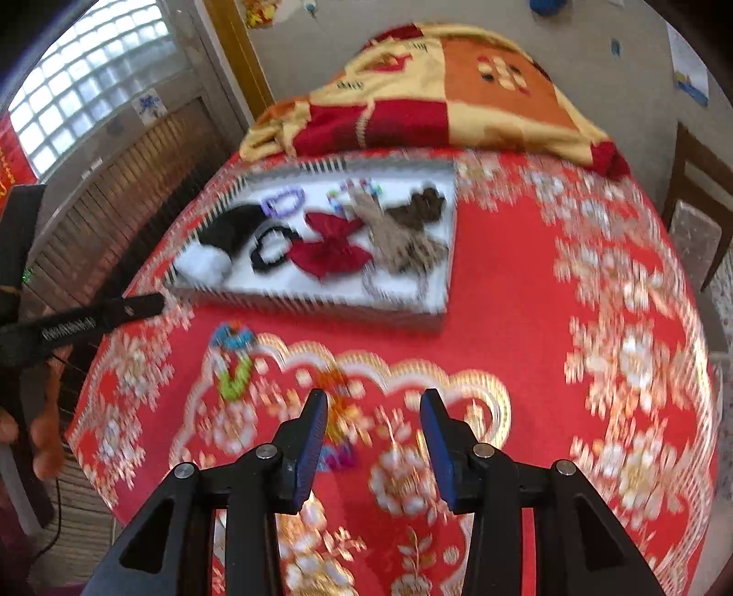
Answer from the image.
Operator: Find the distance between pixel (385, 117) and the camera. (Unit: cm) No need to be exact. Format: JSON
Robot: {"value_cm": 36}
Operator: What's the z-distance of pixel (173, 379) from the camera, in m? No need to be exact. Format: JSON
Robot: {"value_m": 0.25}
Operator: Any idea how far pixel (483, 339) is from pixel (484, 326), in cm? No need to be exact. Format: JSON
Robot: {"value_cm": 1}
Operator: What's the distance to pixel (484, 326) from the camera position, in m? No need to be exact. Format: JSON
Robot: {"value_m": 0.22}
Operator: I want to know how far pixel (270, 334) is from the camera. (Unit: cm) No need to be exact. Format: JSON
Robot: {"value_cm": 25}
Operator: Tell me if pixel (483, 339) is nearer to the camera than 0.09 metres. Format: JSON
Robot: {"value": false}
